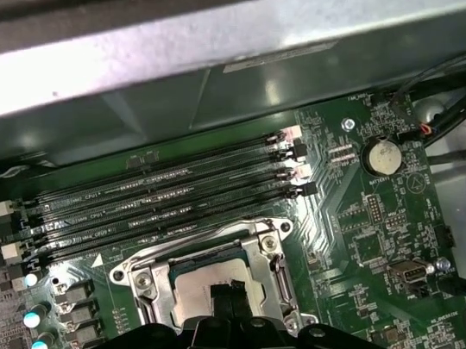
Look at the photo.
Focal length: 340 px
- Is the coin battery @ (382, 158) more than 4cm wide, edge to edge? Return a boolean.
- False
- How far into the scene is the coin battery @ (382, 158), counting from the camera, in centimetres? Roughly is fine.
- The depth is 19cm.
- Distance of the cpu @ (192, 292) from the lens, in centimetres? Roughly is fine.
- I'd say 18cm.
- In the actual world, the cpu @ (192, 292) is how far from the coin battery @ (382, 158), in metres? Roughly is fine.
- About 0.13m apart.
